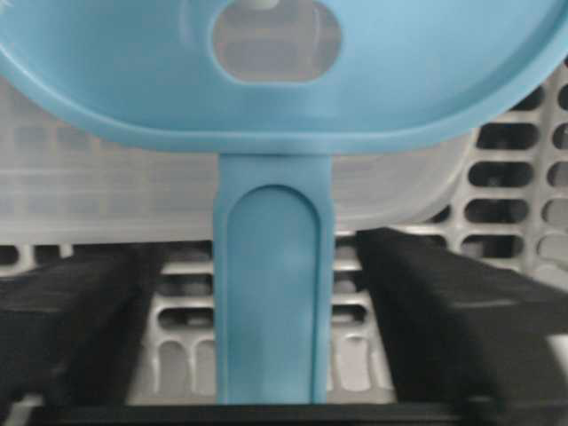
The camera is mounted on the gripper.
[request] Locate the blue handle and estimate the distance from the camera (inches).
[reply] x=275, y=292, 4.6 inches
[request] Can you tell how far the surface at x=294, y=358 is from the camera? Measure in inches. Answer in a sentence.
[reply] The camera is separated from the surface at x=294, y=358 by 4.7 inches.
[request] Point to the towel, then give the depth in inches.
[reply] The camera can't see the towel from here.
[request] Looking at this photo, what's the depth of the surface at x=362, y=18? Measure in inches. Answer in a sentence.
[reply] The scene depth at the surface at x=362, y=18 is 4.2 inches.
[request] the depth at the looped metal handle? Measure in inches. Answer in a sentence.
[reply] I can't answer that: there isn't a looped metal handle in the photo.
